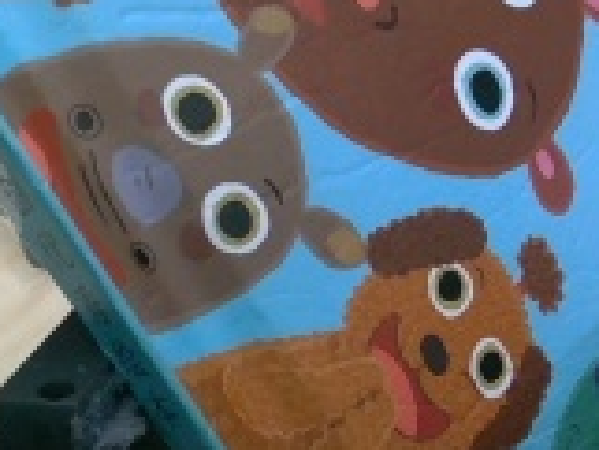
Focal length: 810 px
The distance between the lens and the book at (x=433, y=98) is 8 centimetres.
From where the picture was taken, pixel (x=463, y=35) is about 8 centimetres away.
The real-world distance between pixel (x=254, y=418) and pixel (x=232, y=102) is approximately 3 centimetres.
